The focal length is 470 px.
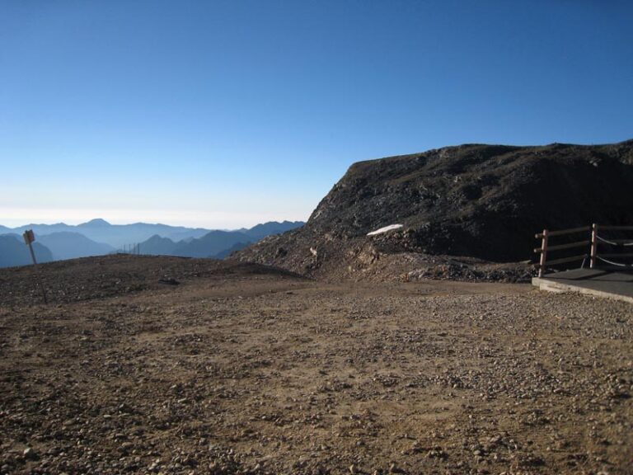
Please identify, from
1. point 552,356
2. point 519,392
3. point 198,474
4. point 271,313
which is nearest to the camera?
point 198,474

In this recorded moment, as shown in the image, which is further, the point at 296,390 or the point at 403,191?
the point at 403,191

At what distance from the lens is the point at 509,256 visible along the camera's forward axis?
29203mm

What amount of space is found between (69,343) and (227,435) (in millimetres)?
5033

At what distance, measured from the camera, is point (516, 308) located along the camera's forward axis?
10680mm

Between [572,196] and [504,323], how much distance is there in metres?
31.3

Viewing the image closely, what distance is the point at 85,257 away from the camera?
25.2m

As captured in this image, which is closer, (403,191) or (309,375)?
(309,375)

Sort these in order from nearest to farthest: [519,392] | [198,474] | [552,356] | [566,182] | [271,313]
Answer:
[198,474] → [519,392] → [552,356] → [271,313] → [566,182]

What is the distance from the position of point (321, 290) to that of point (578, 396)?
1059 cm

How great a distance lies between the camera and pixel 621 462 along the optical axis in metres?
4.15

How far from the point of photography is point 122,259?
23.2 m

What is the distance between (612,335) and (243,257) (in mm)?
30221

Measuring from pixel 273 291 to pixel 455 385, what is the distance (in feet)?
33.2

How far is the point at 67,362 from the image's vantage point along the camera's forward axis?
7.24 metres

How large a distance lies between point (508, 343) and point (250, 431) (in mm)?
4952

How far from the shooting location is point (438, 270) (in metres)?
20.3

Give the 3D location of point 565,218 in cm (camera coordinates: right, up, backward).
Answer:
(1795, 140, -3366)

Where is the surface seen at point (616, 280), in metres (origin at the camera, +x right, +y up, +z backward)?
(8.29, -1.20, -12.90)

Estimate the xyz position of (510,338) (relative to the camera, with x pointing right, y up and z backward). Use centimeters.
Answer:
(342, -178, -821)

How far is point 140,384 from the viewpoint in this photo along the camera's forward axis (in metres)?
6.29

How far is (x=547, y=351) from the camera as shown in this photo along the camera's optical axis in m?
7.34

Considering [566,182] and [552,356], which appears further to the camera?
[566,182]
